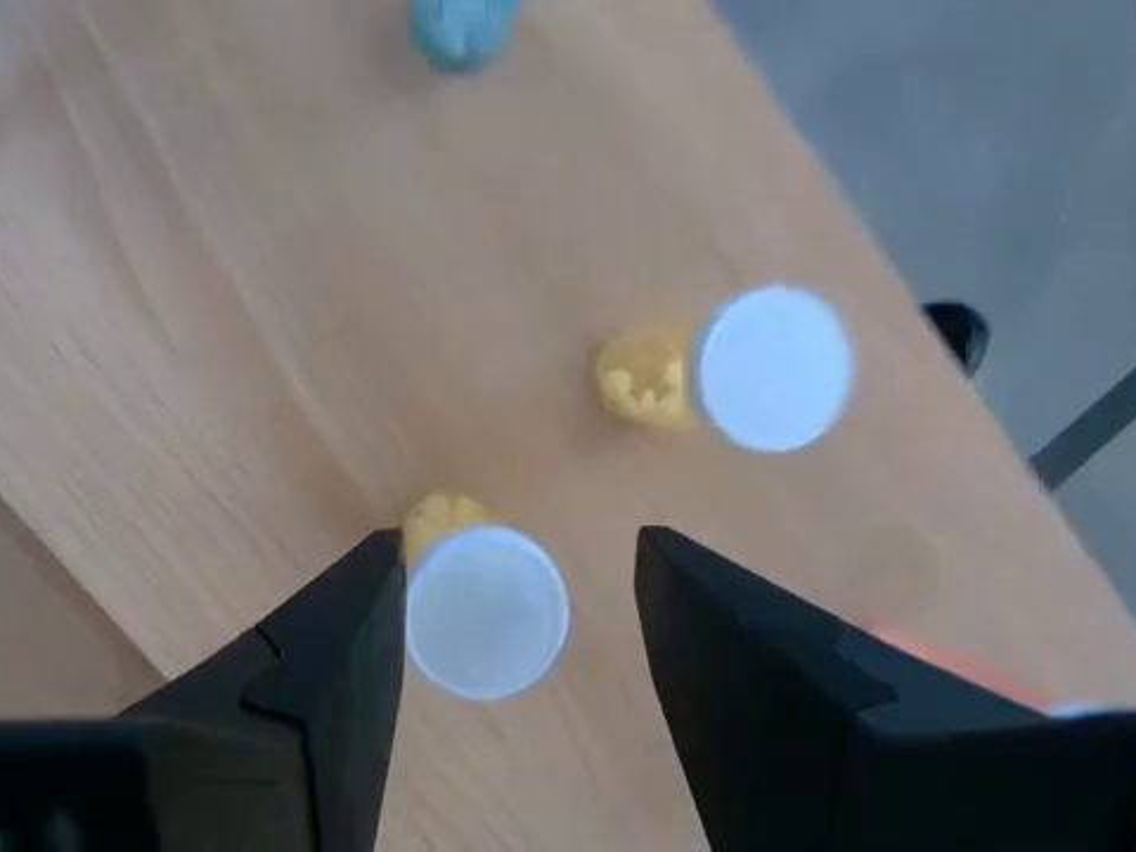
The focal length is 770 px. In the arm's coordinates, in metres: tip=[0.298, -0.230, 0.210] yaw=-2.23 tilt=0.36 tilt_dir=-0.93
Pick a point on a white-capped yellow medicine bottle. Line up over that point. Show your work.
White-capped yellow medicine bottle: pixel (481, 602)
Where the gripper would land: (525, 547)
Error right in the image ~ -0.007 m
Error up in the image ~ -0.008 m
Image right, in the arm's axes = (cos(yaw), sin(yaw)) = (cos(-2.23), sin(-2.23)) = (-0.612, -0.790)
Image up, in the arm's axes = (-sin(yaw), cos(yaw)) = (0.790, -0.612)
Move = error right * image right + error up * image up = -0.007 * (-0.612, -0.790) + (-0.008) * (0.790, -0.612) = (-0.002, 0.010) m
Target = tip + move = (0.298, -0.230) + (-0.002, 0.010) = (0.296, -0.220) m
Length of the move = sqrt((-0.002)**2 + 0.010**2) = 0.010 m
Already lined up (within 0.02 m)? 0.010 < 0.02, so yes
